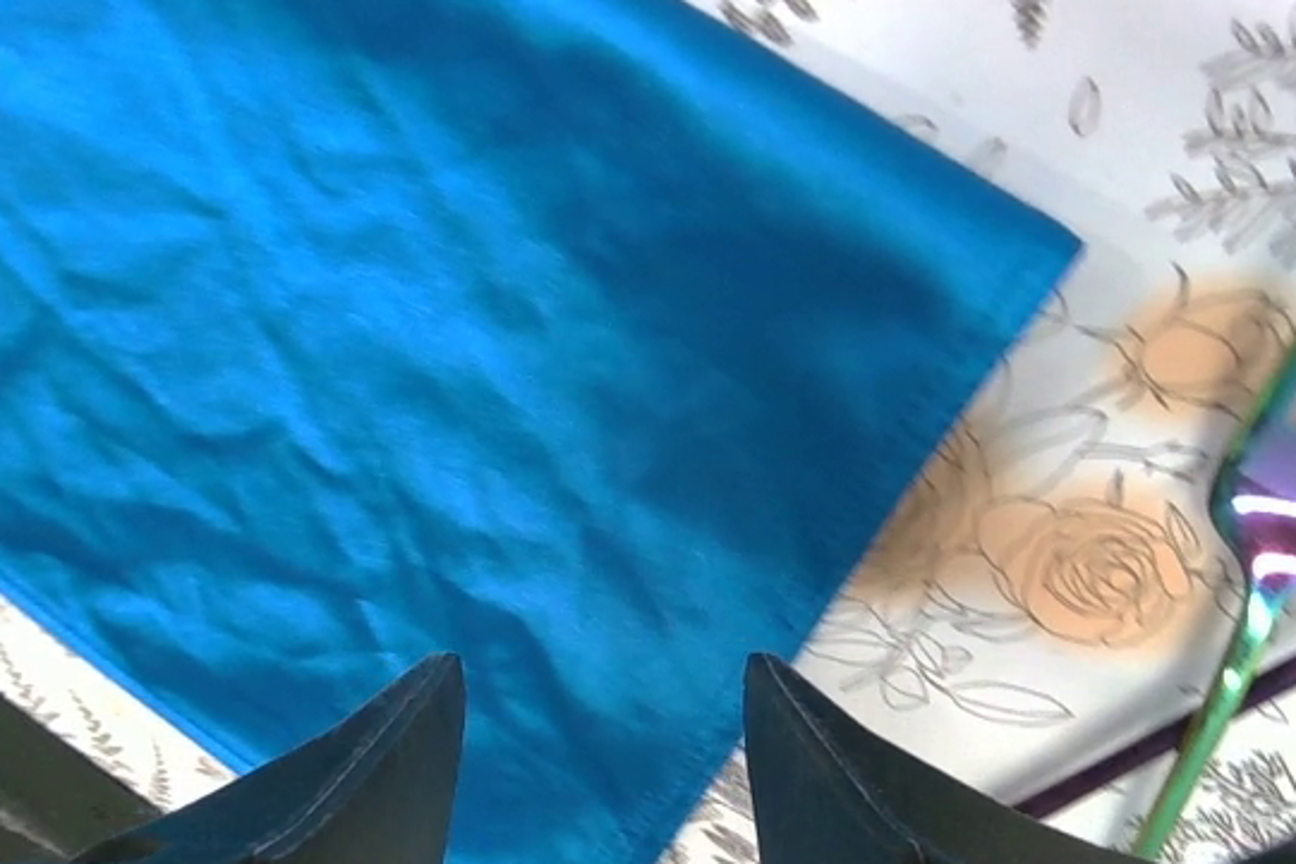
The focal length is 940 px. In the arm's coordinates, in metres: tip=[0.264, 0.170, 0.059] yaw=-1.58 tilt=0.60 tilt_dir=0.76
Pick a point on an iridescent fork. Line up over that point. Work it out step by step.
Iridescent fork: pixel (1292, 496)
Spot straight below the gripper: (703, 559)
Offset right in the image ≈ 0.091 m
Offset up in the image ≈ 0.032 m
Image right, in the arm's axes = (cos(yaw), sin(yaw)) = (cos(-1.58), sin(-1.58)) = (-0.009, -1.000)
Image up, in the arm's axes = (-sin(yaw), cos(yaw)) = (1.000, -0.009)
Move = offset right · image right + offset up · image up = 0.091 · (-0.009, -1.000) + 0.032 · (1.000, -0.009) = (0.031, -0.091) m
Goal = tip + move = (0.264, 0.170) + (0.031, -0.091) = (0.295, 0.079) m
Distance to move = √(0.031² + (-0.091)²) = 0.096 m
Lined up already (within 0.02 m)? 0.096 ≥ 0.02, so no
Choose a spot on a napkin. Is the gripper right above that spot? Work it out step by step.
Napkin: pixel (324, 329)
Spot straight below the gripper: (703, 559)
Offset right in the image ≈ -0.088 m
Offset up in the image ≈ 0.037 m
Image right, in the arm's axes = (cos(yaw), sin(yaw)) = (cos(-1.58), sin(-1.58)) = (-0.009, -1.000)
Image up, in the arm's axes = (-sin(yaw), cos(yaw)) = (1.000, -0.009)
Move = offset right · image right + offset up · image up = -0.088 · (-0.009, -1.000) + 0.037 · (1.000, -0.009) = (0.038, 0.088) m
Goal = tip + move = (0.264, 0.170) + (0.038, 0.088) = (0.302, 0.258) m
Distance to move = √(0.038² + 0.088²) = 0.096 m
Lined up (within 0.02 m)? 0.096 ≥ 0.02, so no
